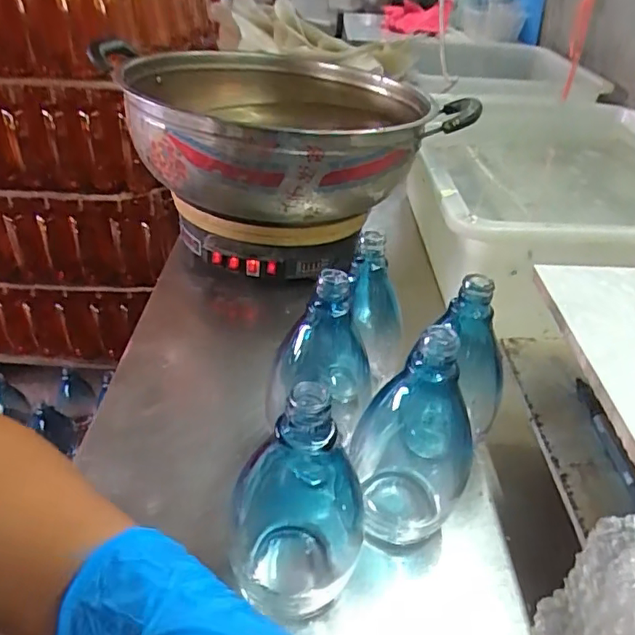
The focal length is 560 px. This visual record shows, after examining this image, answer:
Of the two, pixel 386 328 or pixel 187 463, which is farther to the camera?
pixel 386 328

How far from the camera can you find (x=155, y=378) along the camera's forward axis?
50.2 cm

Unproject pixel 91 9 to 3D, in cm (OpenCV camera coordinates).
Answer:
(-40.2, -54.7, 99.9)

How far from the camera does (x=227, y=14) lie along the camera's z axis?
99.7 centimetres

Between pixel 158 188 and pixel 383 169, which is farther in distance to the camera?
pixel 158 188

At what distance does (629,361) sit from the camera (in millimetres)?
339

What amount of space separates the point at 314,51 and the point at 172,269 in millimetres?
541

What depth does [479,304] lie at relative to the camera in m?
0.384

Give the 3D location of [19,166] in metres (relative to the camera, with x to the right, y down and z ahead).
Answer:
(-0.627, -0.318, 1.185)

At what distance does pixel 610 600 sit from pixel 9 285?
1.376 m

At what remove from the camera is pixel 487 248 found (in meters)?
0.488

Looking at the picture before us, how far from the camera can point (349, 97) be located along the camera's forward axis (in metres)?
0.783

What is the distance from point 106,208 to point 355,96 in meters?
0.650

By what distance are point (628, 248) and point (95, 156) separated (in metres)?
1.065

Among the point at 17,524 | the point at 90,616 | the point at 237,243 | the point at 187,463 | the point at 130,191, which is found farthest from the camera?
the point at 130,191

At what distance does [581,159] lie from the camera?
78.7cm

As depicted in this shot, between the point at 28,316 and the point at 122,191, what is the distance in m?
0.422

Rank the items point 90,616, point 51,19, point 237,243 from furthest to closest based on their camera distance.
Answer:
point 51,19 > point 237,243 > point 90,616

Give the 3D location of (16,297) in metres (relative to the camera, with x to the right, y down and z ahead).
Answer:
(-0.711, -0.047, 1.326)

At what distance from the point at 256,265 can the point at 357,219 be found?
0.408 ft

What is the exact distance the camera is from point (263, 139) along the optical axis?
19.15 inches

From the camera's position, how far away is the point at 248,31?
1111 millimetres

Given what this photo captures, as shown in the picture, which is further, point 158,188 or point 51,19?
point 158,188
